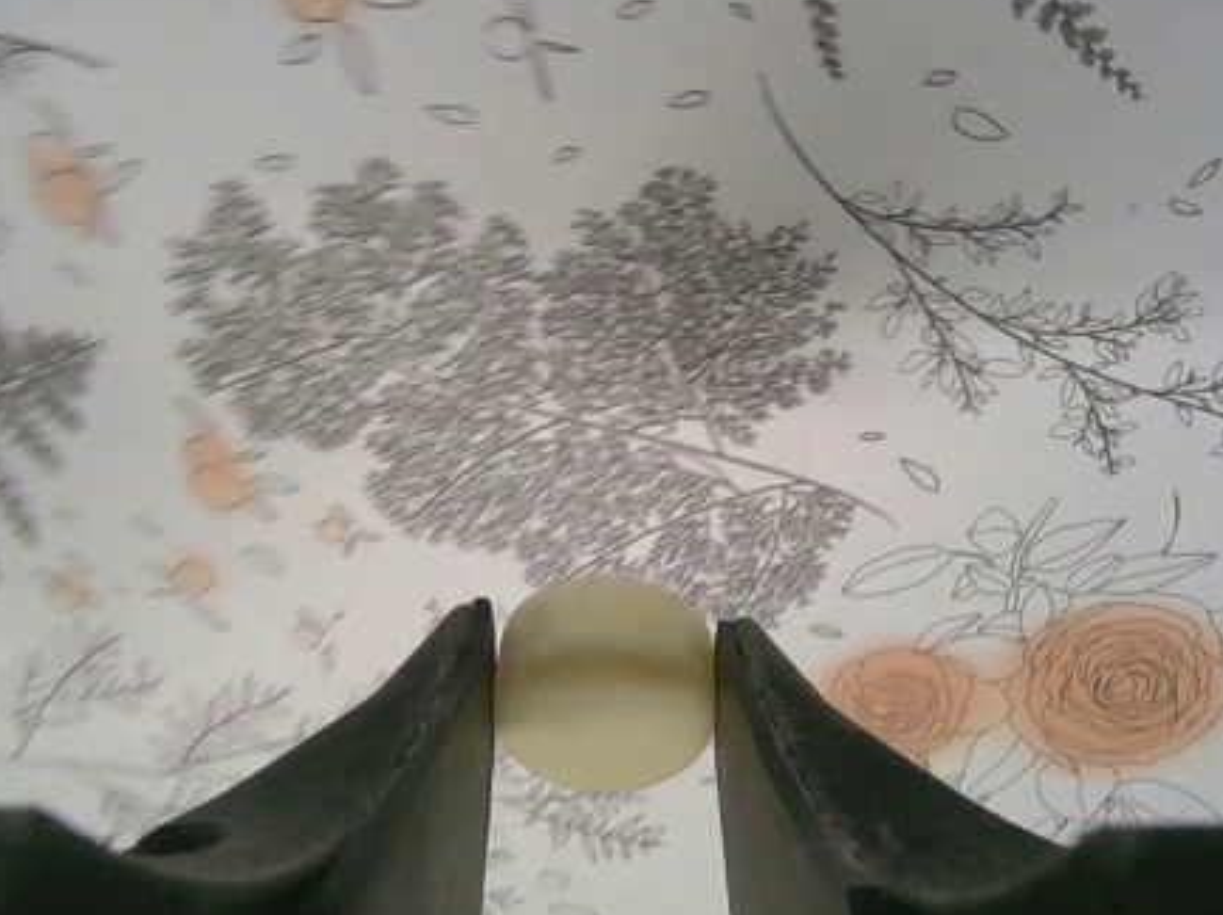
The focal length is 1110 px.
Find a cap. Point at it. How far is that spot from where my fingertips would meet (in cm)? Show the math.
Where the fingertips would meet: at (608, 636), depth: about 14.9 cm
Cap: at (605, 701), depth: about 14.1 cm
Forward = object depth - fingertip depth = 14.1 - 14.9 = -0.8 cm
Right of the fingertips: about 0.0 cm
Down from the fingertips: about 0.7 cm
Straight-line distance = sqrt(forward^2 + right^2 + down^2) = sqrt((-0.8)^2 + 0.0^2 + 0.7^2) = 1.1 cm
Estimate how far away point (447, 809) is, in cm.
10.2
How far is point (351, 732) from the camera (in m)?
0.099
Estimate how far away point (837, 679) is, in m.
0.219
